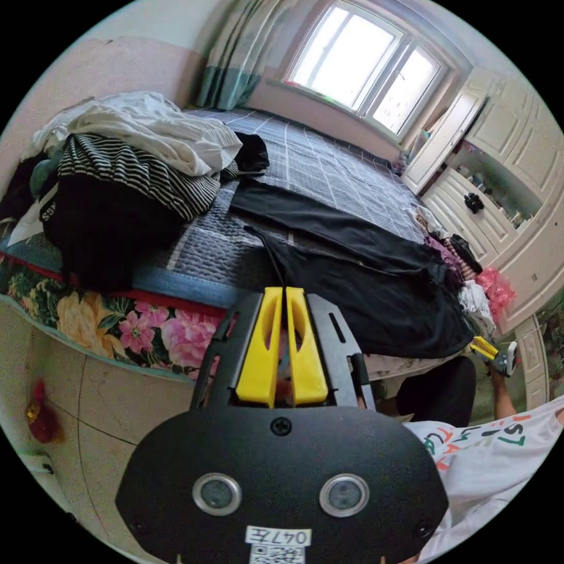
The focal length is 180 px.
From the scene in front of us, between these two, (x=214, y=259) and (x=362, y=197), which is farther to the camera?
(x=362, y=197)

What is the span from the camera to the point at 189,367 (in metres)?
0.20

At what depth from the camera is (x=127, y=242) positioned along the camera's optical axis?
0.533 feet

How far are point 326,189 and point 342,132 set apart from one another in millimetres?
1658

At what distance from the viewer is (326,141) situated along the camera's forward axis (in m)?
1.43

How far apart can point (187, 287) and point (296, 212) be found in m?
0.30

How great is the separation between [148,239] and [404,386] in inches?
37.06

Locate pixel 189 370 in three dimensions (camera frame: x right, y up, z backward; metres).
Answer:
(-0.119, -0.113, -0.198)

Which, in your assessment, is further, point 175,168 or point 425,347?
point 425,347

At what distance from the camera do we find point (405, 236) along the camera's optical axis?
0.73m

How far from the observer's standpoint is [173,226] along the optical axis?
209 mm

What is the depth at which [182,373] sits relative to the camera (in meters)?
0.20

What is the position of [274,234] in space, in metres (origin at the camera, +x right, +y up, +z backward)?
(-0.014, 0.093, -0.348)

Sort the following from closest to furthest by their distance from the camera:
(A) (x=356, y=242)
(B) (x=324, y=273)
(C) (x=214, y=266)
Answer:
(C) (x=214, y=266)
(B) (x=324, y=273)
(A) (x=356, y=242)

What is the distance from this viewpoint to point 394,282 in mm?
432

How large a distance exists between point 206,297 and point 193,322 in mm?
37

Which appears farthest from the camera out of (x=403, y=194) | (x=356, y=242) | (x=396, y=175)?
(x=396, y=175)

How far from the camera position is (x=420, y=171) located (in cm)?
137.5

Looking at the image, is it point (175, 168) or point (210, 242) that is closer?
point (175, 168)

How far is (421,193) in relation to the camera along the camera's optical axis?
4.643 ft

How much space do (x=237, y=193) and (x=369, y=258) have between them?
35.8 cm

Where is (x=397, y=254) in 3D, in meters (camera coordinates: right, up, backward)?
(0.399, 0.097, -0.544)

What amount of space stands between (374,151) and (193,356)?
250.2cm
